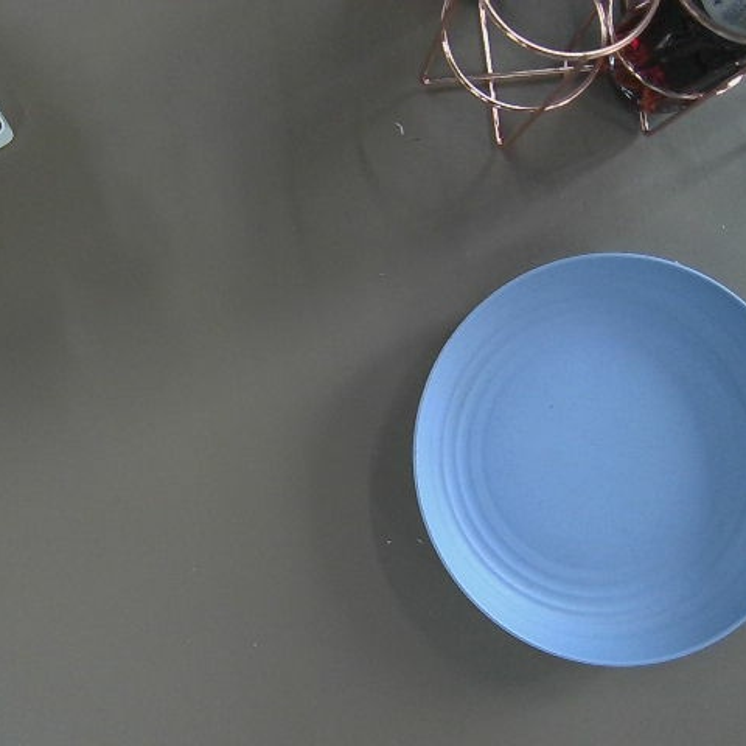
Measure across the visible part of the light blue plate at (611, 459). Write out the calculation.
Real span ≈ 22.8 cm
Edge pixels: (600, 254), (600, 664)
Span in pixels = 664 - 254 = 410 px
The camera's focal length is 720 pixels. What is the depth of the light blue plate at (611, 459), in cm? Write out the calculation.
Depth = focal length × real span / span in pixels = 720 × 22.8 / 410 = 40.0 cm
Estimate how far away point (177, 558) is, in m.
0.411
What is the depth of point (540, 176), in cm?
42.8
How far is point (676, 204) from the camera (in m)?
0.430
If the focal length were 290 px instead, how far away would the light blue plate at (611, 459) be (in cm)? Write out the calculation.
Depth = focal length × real span / span in pixels = 290 × 22.8 / 410 = 16.1 cm
